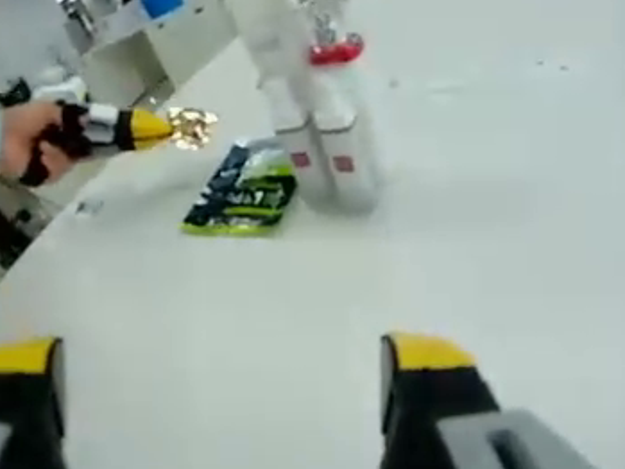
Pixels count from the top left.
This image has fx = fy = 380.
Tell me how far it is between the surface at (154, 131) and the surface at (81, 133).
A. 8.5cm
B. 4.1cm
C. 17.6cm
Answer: A
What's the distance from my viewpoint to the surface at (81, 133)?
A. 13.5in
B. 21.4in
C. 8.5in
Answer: A
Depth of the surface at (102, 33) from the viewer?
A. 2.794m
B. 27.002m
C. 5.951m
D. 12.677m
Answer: A
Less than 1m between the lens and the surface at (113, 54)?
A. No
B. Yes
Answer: A
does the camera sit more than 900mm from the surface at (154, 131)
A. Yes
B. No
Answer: B
